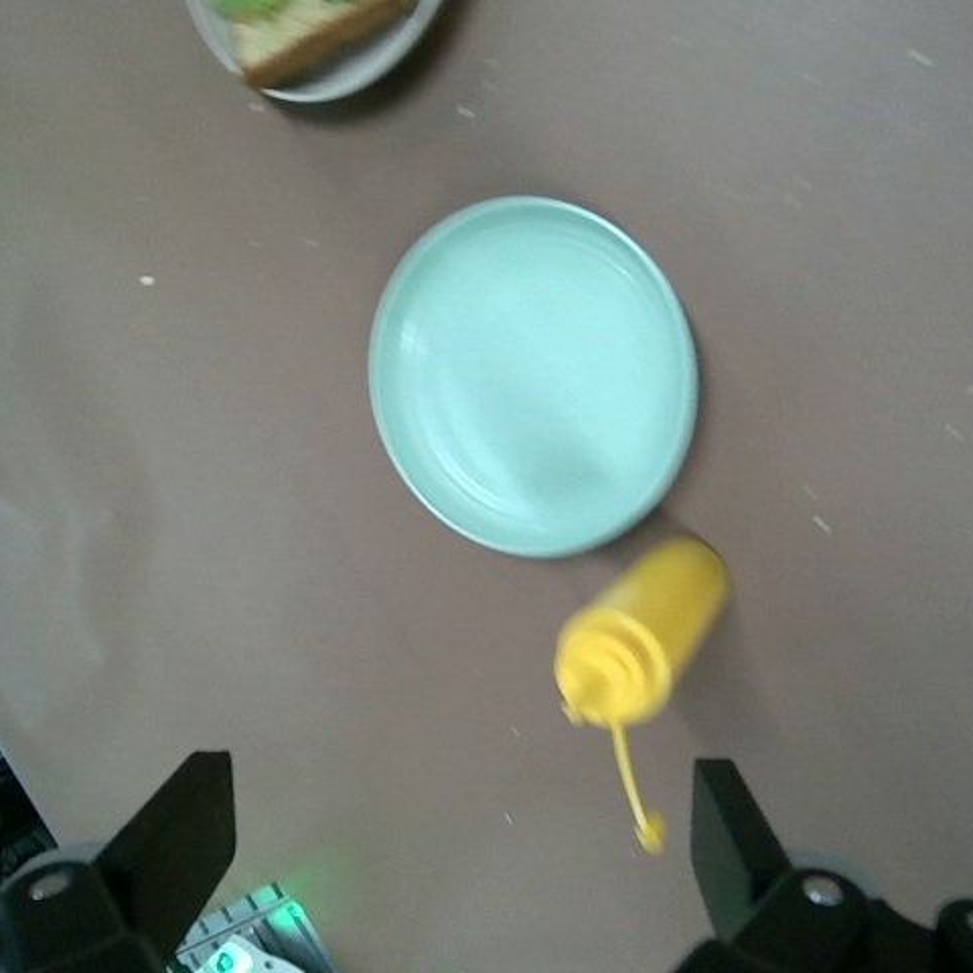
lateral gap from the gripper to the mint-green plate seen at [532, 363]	2.0 cm to the right
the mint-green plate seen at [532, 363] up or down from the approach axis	up
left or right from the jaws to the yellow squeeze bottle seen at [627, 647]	right
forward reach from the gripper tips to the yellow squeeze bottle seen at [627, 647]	15.1 cm
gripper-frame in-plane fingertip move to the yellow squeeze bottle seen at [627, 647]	5.5 cm to the right, then 2.2 cm down
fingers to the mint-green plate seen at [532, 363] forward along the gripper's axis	30.9 cm
